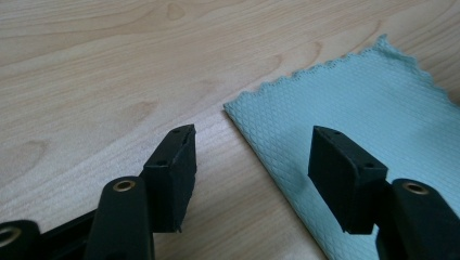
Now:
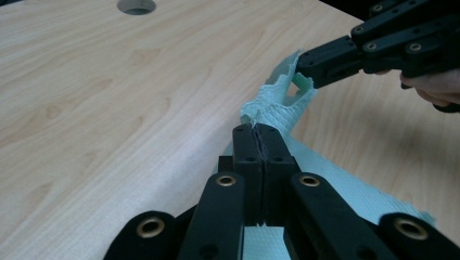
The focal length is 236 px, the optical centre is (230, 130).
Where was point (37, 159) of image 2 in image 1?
[145, 66]
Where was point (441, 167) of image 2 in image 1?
out of view
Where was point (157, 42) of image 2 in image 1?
out of view
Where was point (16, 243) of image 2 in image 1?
[103, 166]
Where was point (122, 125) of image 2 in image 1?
[254, 58]
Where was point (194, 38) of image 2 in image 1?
out of view
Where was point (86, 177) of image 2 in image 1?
[198, 111]
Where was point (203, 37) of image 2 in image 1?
out of view
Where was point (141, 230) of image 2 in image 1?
on the gripper
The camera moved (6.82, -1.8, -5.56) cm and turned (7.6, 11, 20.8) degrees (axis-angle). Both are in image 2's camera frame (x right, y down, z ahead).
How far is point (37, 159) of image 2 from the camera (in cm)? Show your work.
In image 1: (145, 66)
Lens distortion: small
With the camera's turn undone = (145, 66) rotated by (-7.6, -11, -20.8) degrees = (79, 139)
Shift in x = 79 - 37 = 42 px
Pixels from centre = 79 - 230 = -151 px
Depth = (focal length × move right - pixels from centre × move ahead) / shift = (236 × 6.82 - (-151) × (-5.56)) / 42 = (1609.52 - 839.56) / 42 = 769.96 / 42 = 18.3 cm
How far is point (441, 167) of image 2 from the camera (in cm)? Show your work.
In image 1: out of view, so can't triangulate
Depth by eye ≈ 22.9 cm
